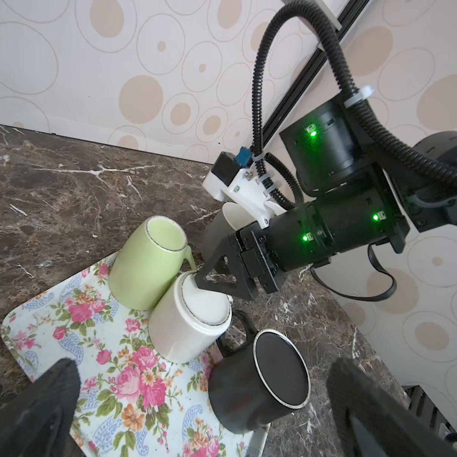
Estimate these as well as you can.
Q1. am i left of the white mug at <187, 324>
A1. No

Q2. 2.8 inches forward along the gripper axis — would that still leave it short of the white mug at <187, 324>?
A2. Yes

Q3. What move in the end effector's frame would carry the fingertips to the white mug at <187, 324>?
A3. Left 0.5 inches, down 4.9 inches and forward 5.7 inches

